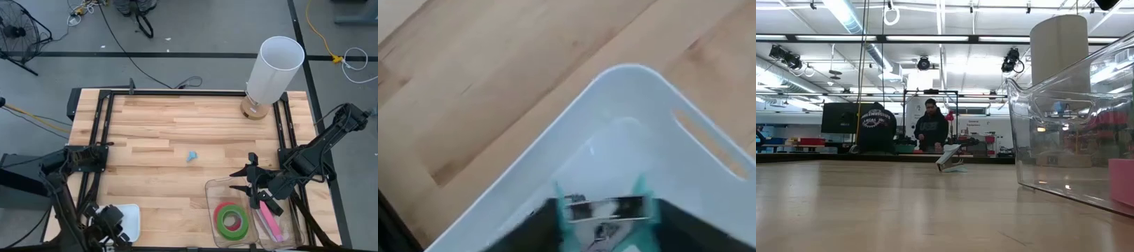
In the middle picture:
5 centimetres forward along the gripper axis — would that still leave it short of the white bin at (x=720, y=192)?
yes

L/R offset to the white bin at (x=720, y=192) from the tips in centimeters? Tell me briefly.
9.0 centimetres to the right or so.

